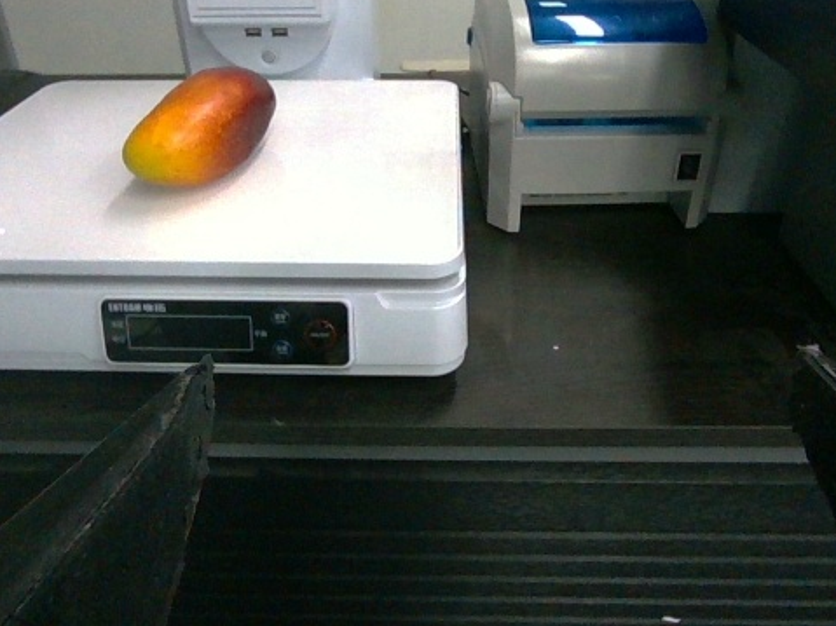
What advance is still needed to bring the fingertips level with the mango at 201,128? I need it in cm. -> Roughly 30.2 cm ahead of the tips.
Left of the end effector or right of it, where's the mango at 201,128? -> left
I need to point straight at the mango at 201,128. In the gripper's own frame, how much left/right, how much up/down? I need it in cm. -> Move the gripper 14.4 cm to the left and 8.5 cm down.
